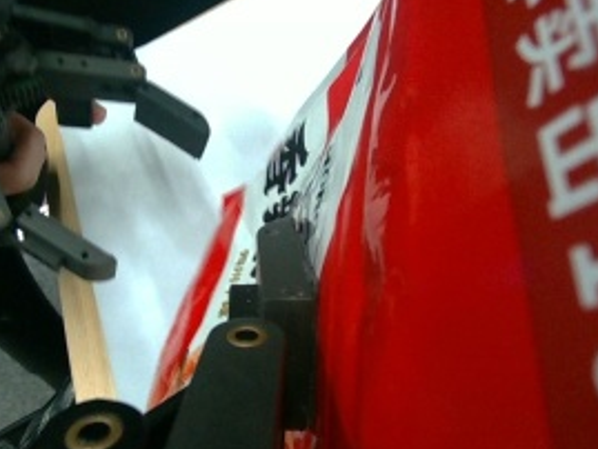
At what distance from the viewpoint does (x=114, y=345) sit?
24.3cm

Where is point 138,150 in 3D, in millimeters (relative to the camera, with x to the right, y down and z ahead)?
(-107, -50, 315)

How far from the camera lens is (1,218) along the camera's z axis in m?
0.177

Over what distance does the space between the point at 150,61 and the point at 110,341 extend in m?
0.225

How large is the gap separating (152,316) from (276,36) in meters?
0.214

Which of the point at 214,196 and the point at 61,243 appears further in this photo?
the point at 214,196

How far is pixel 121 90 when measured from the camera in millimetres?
225

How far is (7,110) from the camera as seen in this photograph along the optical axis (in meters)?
0.203

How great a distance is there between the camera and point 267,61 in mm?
332

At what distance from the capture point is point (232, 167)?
289mm

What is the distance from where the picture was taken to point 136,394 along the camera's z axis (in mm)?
226

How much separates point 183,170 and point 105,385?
5.30 inches

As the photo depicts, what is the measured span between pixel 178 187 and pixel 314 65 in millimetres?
119

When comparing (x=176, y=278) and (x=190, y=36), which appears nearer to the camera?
(x=176, y=278)

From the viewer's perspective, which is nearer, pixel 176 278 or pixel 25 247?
pixel 25 247

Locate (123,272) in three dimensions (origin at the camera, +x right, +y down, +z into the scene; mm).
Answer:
(-101, 27, 268)

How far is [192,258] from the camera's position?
0.260 metres

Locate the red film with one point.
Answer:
(507, 241)
